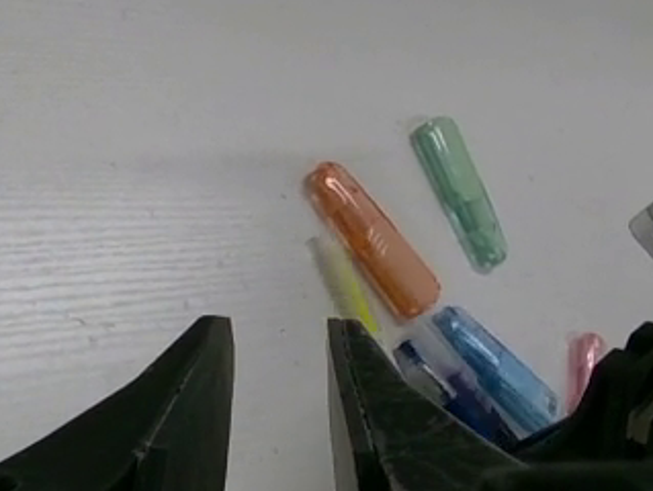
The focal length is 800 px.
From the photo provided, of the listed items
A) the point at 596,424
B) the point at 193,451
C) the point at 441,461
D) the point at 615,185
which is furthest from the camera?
the point at 615,185

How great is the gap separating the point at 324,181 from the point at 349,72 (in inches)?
3.05

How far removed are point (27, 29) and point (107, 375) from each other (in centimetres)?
14.3

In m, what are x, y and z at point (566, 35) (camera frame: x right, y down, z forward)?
(0.167, -0.146, 0.560)

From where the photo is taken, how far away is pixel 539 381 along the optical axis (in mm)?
404

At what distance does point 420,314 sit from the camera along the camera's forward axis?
14.76 inches

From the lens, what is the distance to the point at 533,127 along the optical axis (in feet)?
1.637

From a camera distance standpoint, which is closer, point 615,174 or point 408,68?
point 408,68

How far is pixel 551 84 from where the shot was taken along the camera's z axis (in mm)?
528

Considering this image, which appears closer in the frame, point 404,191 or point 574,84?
point 404,191

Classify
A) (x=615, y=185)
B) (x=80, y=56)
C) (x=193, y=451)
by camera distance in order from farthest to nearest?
(x=615, y=185) > (x=80, y=56) > (x=193, y=451)

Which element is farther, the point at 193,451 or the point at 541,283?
the point at 541,283

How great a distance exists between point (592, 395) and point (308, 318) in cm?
12.7

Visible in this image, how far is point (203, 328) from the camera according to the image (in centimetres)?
13.7

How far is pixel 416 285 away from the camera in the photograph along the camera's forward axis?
376mm

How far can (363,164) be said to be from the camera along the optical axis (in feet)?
1.318

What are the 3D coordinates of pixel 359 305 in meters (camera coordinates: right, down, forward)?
(0.015, 0.028, 0.370)

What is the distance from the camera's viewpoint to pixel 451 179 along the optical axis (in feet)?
1.379

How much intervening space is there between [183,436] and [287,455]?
23.0cm

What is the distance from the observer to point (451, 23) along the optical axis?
48.5 centimetres

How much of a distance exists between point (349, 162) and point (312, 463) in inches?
5.84

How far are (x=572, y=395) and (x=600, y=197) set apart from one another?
0.479 ft

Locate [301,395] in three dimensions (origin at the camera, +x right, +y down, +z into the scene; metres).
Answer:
(-0.010, 0.063, 0.335)
